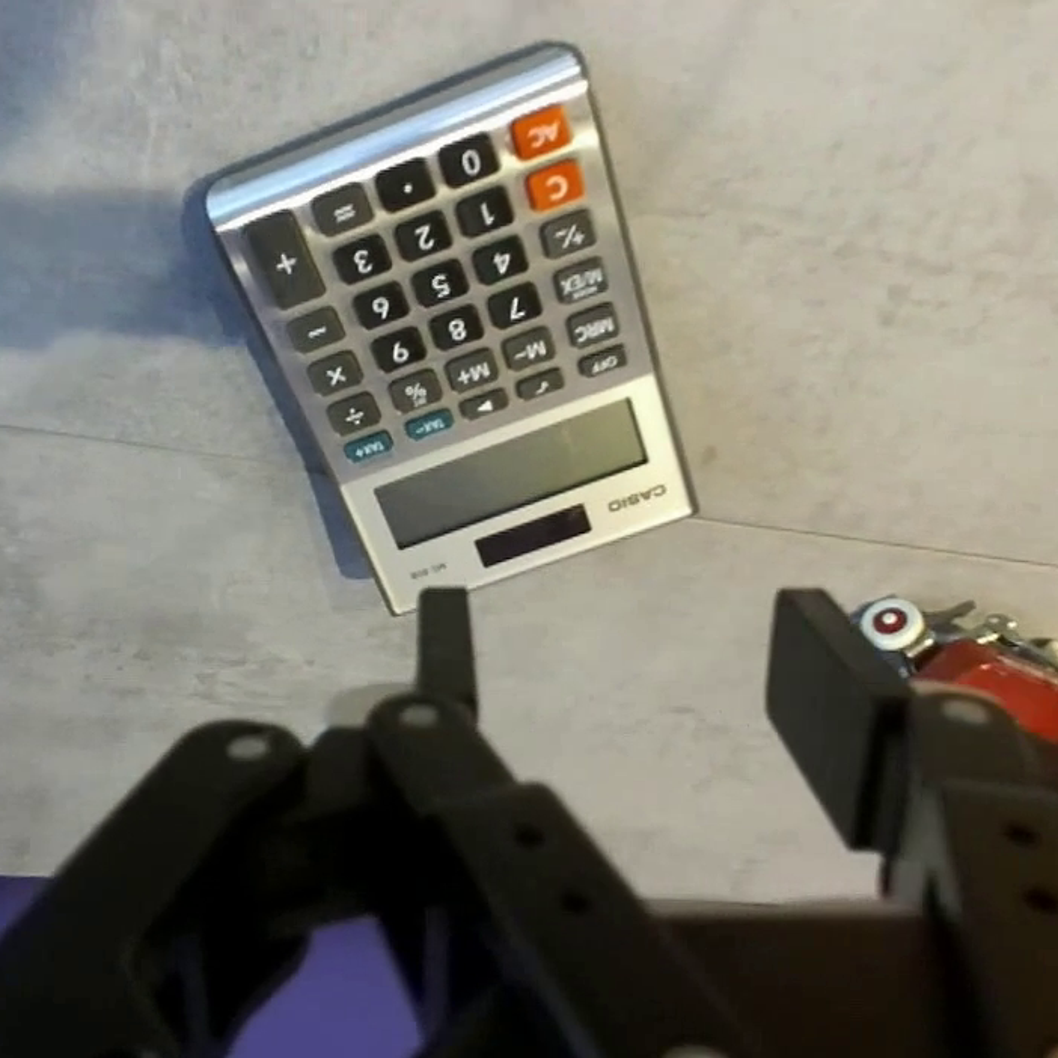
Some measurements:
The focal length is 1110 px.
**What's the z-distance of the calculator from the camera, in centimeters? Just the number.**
28.6

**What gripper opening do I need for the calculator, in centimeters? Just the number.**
10.1

